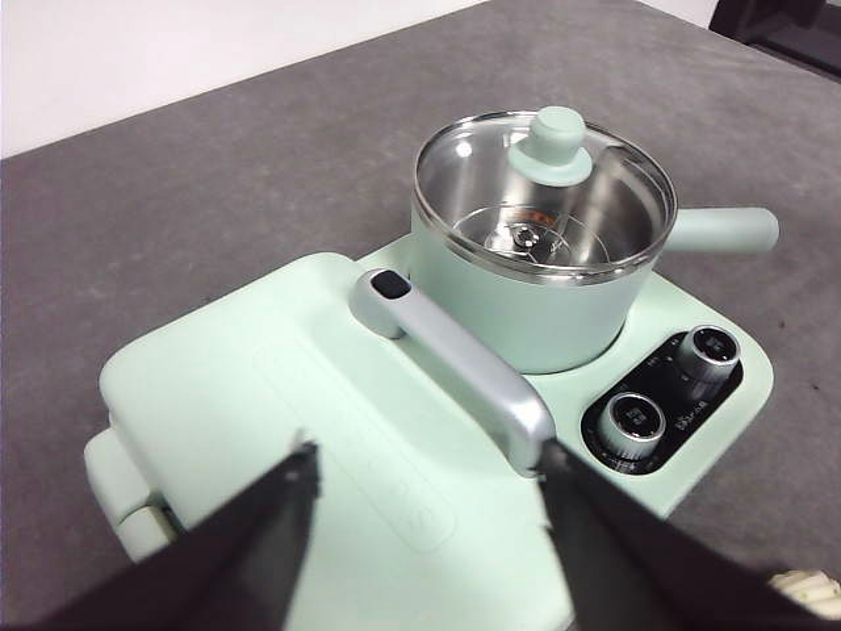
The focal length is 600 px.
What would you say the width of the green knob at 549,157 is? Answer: around 4.3 cm
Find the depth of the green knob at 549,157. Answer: around 33.5 cm
